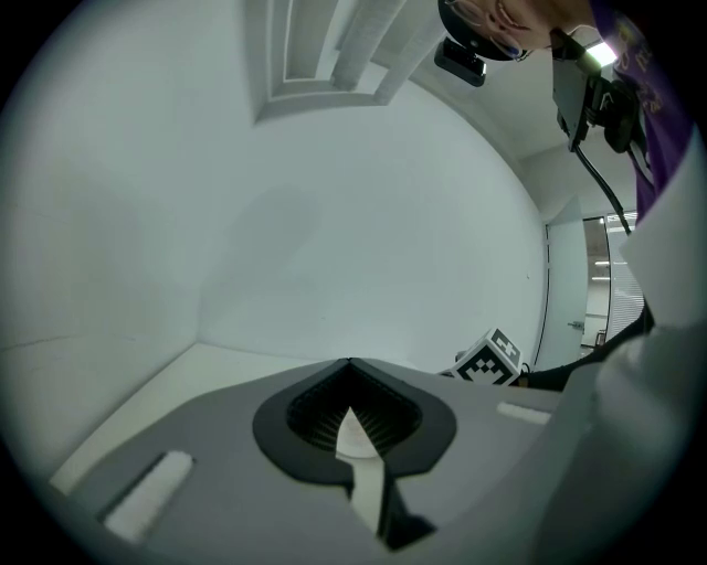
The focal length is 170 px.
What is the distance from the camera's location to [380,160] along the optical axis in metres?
0.615

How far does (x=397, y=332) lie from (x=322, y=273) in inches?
15.01

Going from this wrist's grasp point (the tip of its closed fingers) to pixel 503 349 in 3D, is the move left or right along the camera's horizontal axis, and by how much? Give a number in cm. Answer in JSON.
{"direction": "right", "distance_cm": 17.8}

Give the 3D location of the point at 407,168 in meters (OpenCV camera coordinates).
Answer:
(0.246, -0.523, 0.663)

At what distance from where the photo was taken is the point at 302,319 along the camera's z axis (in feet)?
1.705

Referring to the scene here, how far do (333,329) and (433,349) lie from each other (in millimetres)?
509

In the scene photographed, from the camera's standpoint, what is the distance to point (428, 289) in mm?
699

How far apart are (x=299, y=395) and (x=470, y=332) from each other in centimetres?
105.5

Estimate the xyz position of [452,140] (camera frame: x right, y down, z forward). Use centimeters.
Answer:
(64.7, -92.6, 80.2)

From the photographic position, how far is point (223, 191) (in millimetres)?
421

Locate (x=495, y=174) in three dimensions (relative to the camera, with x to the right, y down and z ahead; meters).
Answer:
(1.182, -0.891, 0.995)

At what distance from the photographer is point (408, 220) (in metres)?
0.660

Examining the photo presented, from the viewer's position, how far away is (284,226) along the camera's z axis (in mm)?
499

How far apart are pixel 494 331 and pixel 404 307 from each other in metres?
0.478

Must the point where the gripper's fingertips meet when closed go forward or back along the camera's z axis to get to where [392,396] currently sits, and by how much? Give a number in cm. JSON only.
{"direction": "back", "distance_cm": 4.3}

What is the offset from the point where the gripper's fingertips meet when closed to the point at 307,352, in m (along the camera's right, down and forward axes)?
(-0.162, 0.186, 0.412)

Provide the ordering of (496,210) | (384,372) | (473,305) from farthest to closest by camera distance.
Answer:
1. (496,210)
2. (473,305)
3. (384,372)

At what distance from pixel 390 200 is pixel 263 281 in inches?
22.18

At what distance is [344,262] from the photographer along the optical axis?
569 millimetres

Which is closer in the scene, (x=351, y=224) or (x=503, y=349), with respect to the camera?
(x=503, y=349)

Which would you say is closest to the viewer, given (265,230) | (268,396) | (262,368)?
(268,396)

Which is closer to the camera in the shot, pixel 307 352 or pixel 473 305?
pixel 307 352

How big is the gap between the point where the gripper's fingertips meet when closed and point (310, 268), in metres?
0.455

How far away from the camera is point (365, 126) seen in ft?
1.937

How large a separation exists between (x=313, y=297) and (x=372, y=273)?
23.1cm

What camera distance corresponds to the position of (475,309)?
835 mm
